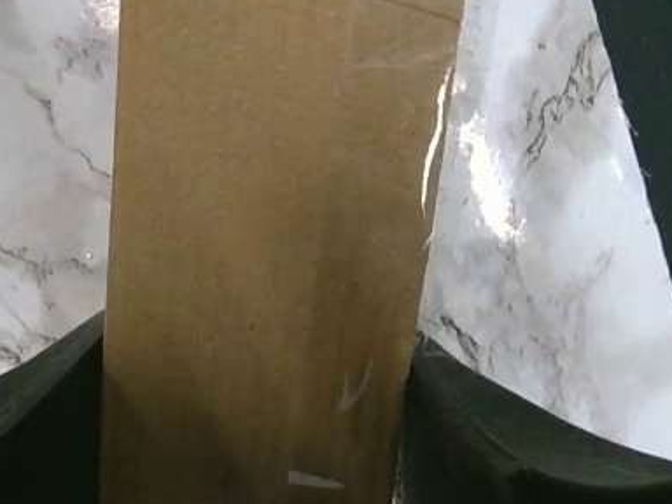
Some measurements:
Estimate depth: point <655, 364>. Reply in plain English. In this image, the depth of point <655, 364> is roughly 0.232 m.
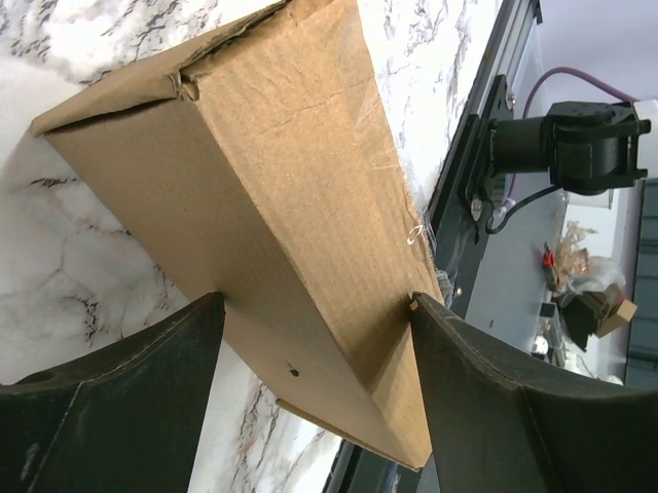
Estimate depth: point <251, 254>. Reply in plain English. In this image, the depth of point <251, 254> is roughly 0.112 m.
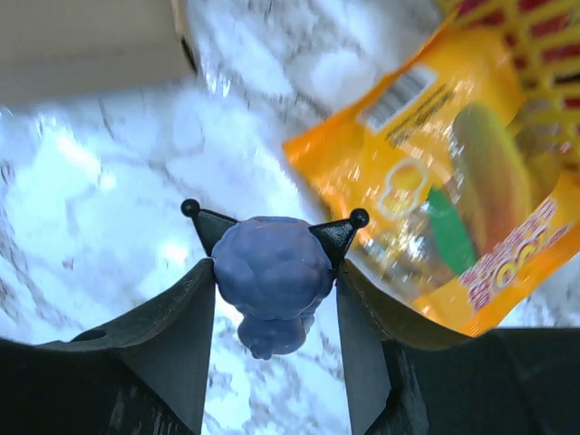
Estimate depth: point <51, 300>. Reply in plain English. In this image, the depth of point <51, 300> is roughly 0.242 m.
